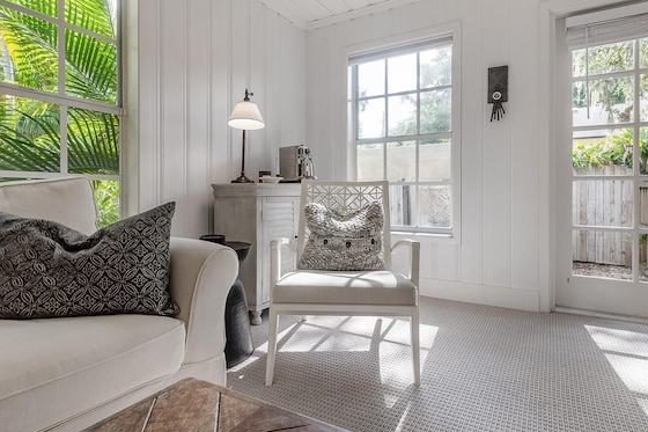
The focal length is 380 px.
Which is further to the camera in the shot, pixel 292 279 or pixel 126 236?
pixel 292 279

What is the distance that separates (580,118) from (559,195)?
1.84ft

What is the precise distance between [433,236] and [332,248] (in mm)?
1434

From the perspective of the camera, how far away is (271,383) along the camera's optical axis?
164 centimetres

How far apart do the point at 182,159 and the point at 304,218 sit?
3.22ft

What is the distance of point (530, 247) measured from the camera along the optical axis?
282 centimetres

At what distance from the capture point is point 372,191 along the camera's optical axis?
2516mm

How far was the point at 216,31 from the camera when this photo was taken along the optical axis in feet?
9.06

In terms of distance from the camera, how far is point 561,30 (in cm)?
288

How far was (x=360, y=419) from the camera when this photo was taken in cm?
138

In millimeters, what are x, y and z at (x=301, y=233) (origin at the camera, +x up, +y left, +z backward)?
(-106, 139, -2238)

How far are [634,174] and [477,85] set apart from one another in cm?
124

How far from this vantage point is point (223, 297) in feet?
4.30

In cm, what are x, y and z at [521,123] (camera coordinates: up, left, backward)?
(68, -145, -286)

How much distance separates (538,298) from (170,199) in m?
2.69

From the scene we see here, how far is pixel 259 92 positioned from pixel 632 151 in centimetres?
276

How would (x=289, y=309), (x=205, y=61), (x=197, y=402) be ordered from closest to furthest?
1. (x=197, y=402)
2. (x=289, y=309)
3. (x=205, y=61)

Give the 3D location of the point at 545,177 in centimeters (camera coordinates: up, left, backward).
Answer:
(27, -158, -277)

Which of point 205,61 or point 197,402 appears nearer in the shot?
point 197,402

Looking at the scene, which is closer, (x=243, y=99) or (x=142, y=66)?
(x=142, y=66)

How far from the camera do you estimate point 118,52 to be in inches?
89.4

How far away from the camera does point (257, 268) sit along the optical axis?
248cm

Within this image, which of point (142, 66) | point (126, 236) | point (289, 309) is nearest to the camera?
point (126, 236)
